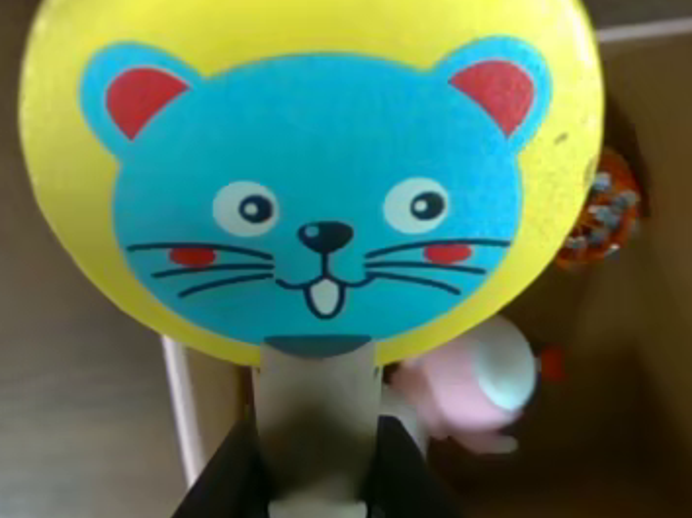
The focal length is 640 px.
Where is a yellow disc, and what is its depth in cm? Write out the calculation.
Position in the image: (311, 106)
Endpoints: (20, 118), (599, 118)
Apparent span = 599 - 20 = 579 px
True span ≈ 6.7 cm
Depth = focal length * true span / apparent span = 640 * 6.7 / 579 = 7.4 cm
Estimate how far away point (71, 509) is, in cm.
30.8
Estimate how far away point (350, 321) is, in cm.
8.2
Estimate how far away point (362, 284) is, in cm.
8.0
